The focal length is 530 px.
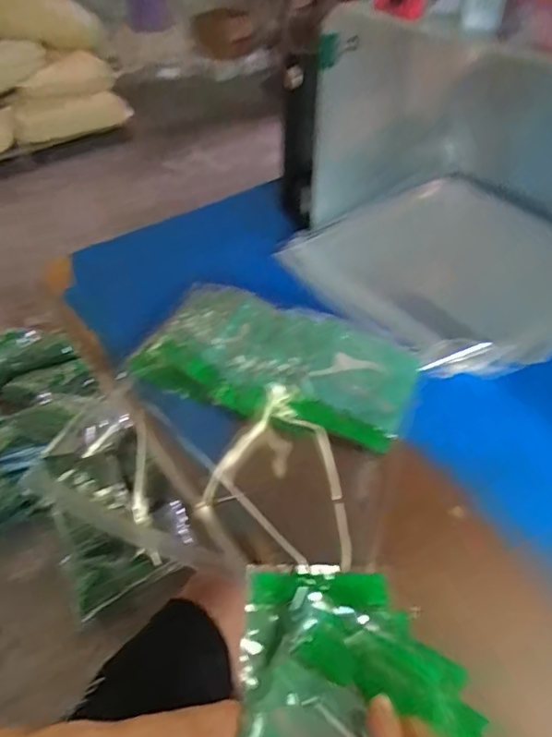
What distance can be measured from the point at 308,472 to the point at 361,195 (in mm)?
399

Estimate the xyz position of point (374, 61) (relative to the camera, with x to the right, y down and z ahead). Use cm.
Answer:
(11.3, -35.3, 60.4)

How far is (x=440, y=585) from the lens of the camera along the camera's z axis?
407 mm

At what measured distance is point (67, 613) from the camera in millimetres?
1108

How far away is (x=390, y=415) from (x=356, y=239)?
34.2 centimetres

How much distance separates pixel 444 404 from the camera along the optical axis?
0.53 metres

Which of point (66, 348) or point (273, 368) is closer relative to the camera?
point (273, 368)

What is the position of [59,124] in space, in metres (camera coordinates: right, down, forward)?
(-0.856, -0.965, 2.076)

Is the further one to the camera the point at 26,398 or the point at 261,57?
the point at 261,57

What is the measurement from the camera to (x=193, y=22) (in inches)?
79.47

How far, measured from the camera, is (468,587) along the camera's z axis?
408 millimetres

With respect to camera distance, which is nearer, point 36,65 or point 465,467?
point 465,467

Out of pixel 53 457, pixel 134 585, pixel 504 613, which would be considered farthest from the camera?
pixel 53 457

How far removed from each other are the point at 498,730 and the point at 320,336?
1.165ft

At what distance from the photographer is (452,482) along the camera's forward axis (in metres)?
0.48

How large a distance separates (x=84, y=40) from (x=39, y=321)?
1.37 m

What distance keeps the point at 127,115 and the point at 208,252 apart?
1619mm

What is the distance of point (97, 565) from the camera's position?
1123 millimetres

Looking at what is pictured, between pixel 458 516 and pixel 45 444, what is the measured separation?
1.10m

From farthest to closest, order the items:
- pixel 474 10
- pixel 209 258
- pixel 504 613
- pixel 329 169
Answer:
pixel 209 258, pixel 329 169, pixel 474 10, pixel 504 613

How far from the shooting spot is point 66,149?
2.22m

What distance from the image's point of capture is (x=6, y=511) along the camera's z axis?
1.24 m

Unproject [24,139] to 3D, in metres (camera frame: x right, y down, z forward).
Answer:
(-1.060, -0.963, 2.214)
